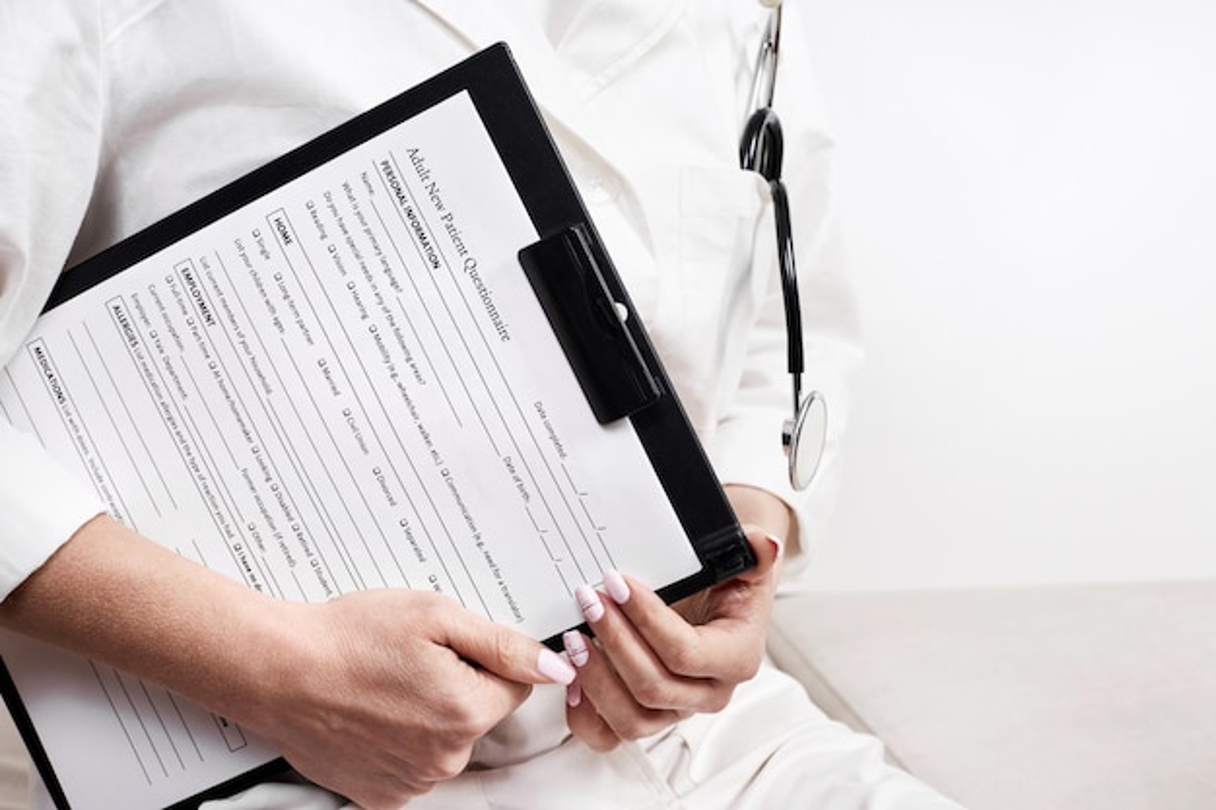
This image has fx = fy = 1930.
Camera-to-stethoscope chest piece at pixel (805,439) range (meters)? 0.855m
i need the depth for the spot at (80,327)
[meters] 0.785m
i need the depth for the spot at (55,100)
[meters] 0.756m
How far away does the metal clip on clipboard at pixel (589,325) sit from the point where this was shot (meters)? 0.754m
